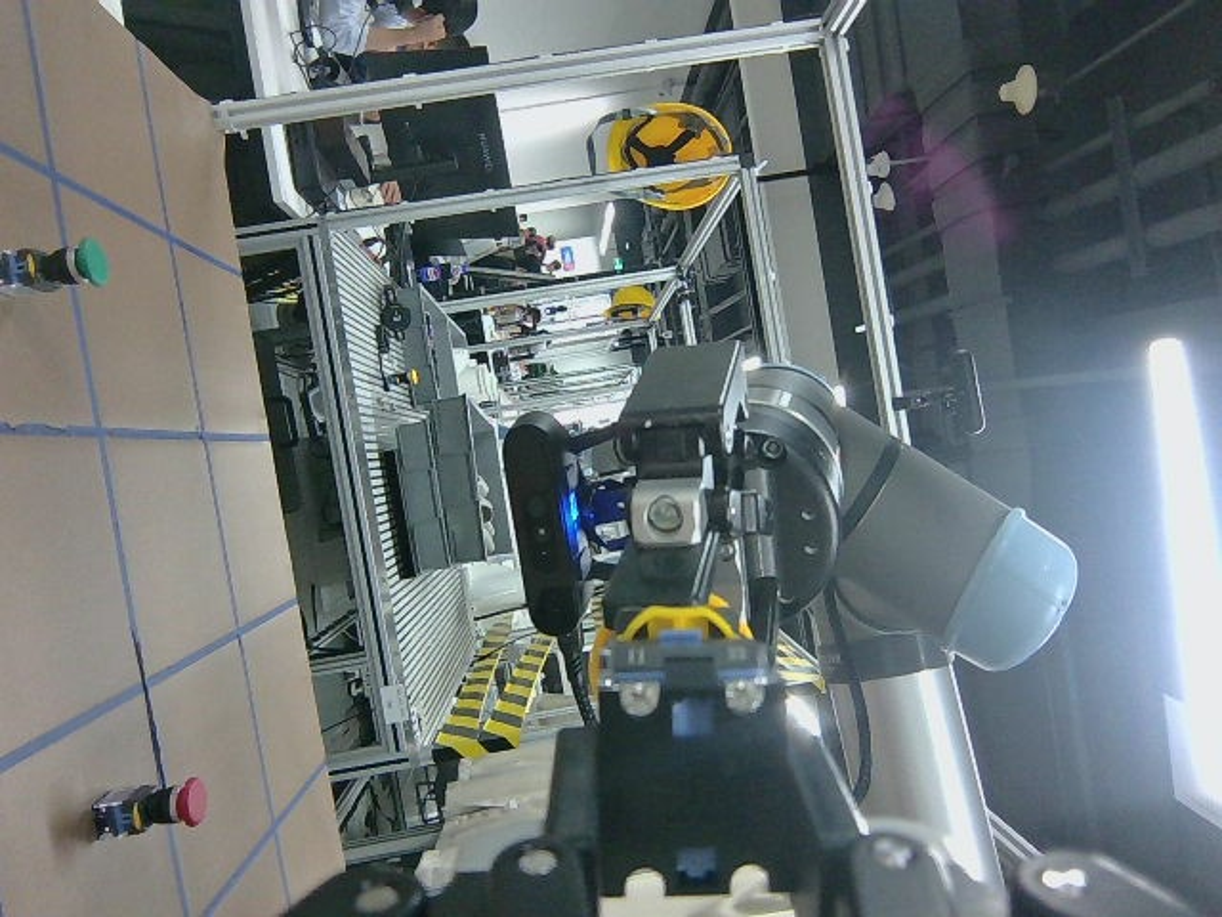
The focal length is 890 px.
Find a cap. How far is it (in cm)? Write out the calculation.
Pixel: (193, 793)
Edges: (190, 778), (190, 826)
Span in the image = 826 - 778 = 48 px
Actual span: about 3.7 cm
Distance from the camera = focal length * actual span / span in the image = 890 * 3.7 / 48 = 68.6 cm
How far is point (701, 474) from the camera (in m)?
0.24
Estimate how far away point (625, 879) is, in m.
0.14
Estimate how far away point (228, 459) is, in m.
1.11
